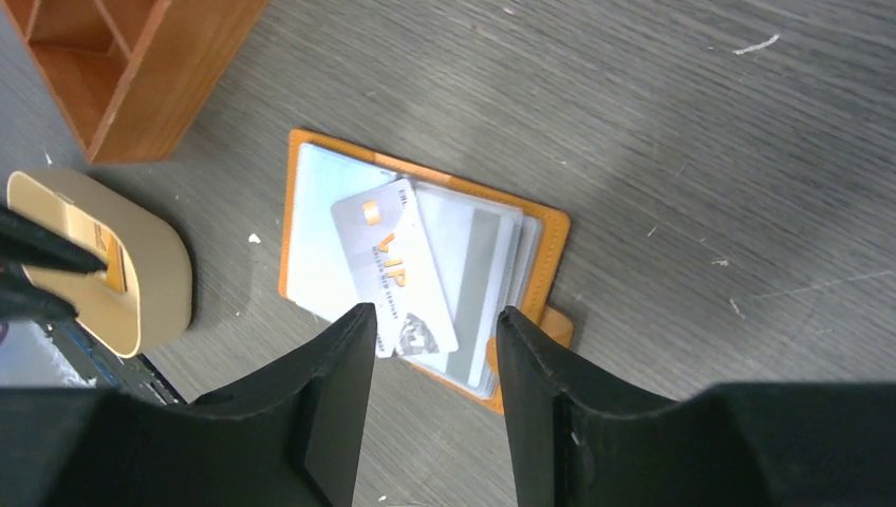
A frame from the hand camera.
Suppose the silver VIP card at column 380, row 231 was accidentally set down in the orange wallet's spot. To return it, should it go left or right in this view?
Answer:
left
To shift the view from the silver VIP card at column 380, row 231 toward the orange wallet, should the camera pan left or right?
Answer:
right
